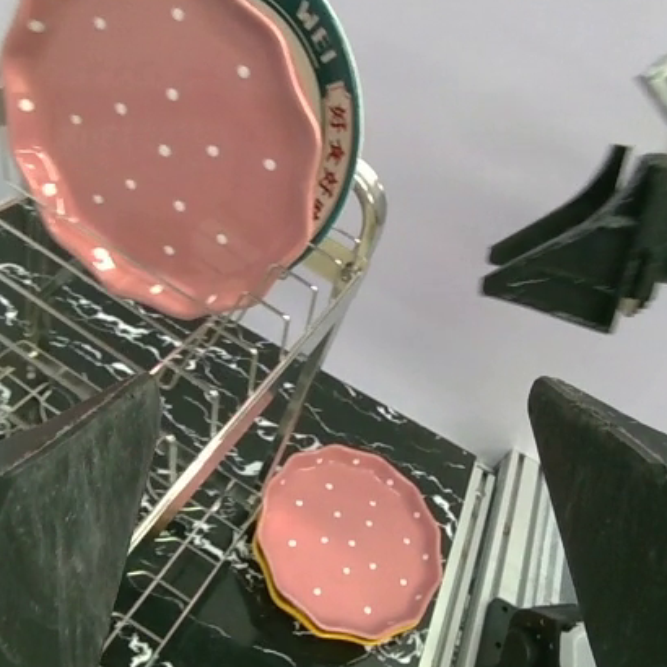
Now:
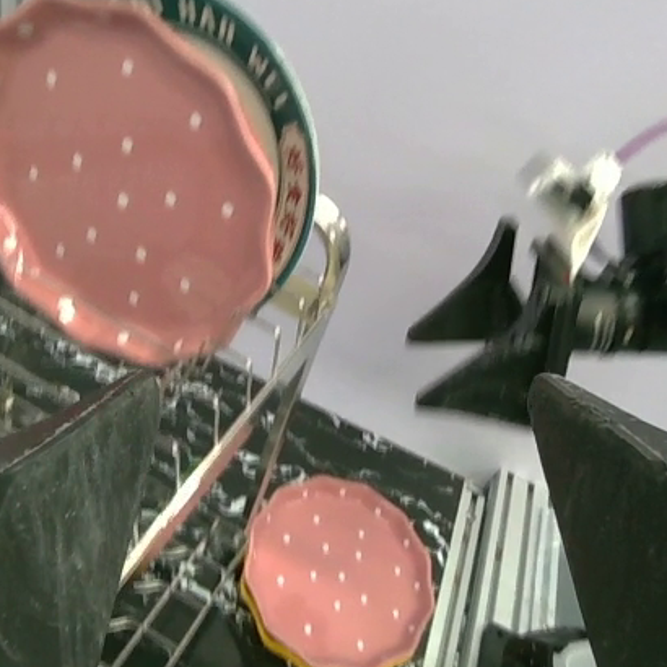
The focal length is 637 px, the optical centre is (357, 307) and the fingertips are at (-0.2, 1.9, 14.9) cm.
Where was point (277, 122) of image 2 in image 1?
[322, 80]
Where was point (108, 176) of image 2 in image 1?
[151, 126]
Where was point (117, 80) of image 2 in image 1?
[167, 27]
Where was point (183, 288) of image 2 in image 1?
[219, 243]
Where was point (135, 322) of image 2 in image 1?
[170, 275]
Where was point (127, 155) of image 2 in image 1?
[172, 105]
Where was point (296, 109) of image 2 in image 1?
[345, 67]
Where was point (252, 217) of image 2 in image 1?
[294, 174]
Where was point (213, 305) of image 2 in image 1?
[249, 260]
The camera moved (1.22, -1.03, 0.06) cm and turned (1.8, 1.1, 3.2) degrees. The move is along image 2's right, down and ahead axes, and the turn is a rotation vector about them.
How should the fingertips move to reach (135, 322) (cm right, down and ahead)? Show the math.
Match in image 1: (170, 275)
Lens distortion: small
With the camera's turn undone = (170, 275) rotated by (-1.8, -1.1, -3.2) degrees = (156, 306)
Parallax in x = 156 − 135 = 21 px
Pixels from centre = 156 − 357 = -201 px
Depth = (focal length × move right − pixels from centre × move ahead) ÷ parallax = (637 × 1.22 − (-201) × 0.06) ÷ 21 = (777.14 − (-12.06)) ÷ 21 = 789.2 ÷ 21 = 37.6 cm
Right of the camera = (x − centre x) × depth ÷ focal length = (135 − 357) × 37.6 ÷ 637 = -13.1 cm
Down from the camera = (y − centre y) × depth ÷ focal length = (322 − 307) × 37.6 ÷ 637 = 0.9 cm
Offset = (right, down, depth) − fingertips = (-13.1, 0.9, 37.6) − (-0.2, 1.9, 14.9) = (-12.9, -1.0, 22.7) cm
Would closing now pinch that exact spot? no
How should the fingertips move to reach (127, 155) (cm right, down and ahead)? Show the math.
Match in image 1: (172, 105)
Lens distortion: small
With the camera's turn undone = (172, 105) rotated by (-1.8, -1.1, -3.2) degrees = (150, 137)
Parallax in x = 150 − 127 = 23 px
Pixels from centre = 150 − 357 = -207 px
Depth = (focal length × move right − pixels from centre × move ahead) ÷ parallax = (637 × 1.22 − (-207) × 0.06) ÷ 23 = (777.14 − (-12.42)) ÷ 23 = 789.56 ÷ 23 = 34.3 cm
Right of the camera = (x − centre x) × depth ÷ focal length = (127 − 357) × 34.3 ÷ 637 = -12.4 cm
Down from the camera = (y − centre y) × depth ÷ focal length = (155 − 307) × 34.3 ÷ 637 = -8.2 cm
Offset = (right, down, depth) − fingertips = (-12.4, -8.2, 34.3) − (-0.2, 1.9, 14.9) = (-12.2, -10.1, 19.4) cm
Would closing now pinch that exact spot? no
